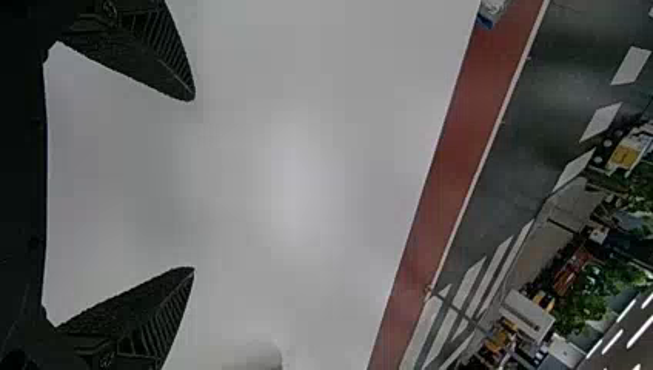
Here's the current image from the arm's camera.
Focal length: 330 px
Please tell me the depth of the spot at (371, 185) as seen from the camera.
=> 0.438 metres
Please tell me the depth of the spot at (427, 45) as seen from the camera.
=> 0.381 metres
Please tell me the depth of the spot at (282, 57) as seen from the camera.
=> 0.269 metres
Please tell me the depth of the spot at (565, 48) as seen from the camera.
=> 3.093 metres
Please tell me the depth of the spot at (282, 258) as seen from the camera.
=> 0.387 metres
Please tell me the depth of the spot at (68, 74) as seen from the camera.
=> 0.186 metres
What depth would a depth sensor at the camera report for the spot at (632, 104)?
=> 6.973 metres
